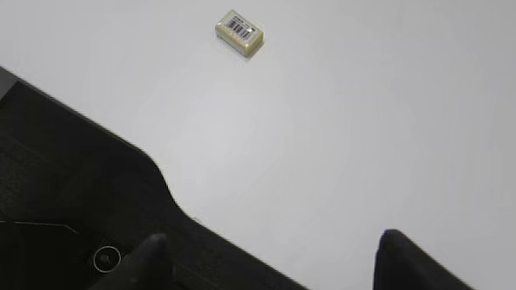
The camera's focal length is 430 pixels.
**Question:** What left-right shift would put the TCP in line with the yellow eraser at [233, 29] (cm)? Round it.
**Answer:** 3 centimetres left, roughly.

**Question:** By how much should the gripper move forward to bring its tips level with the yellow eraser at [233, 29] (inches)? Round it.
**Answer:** 10 inches from the fingertips.

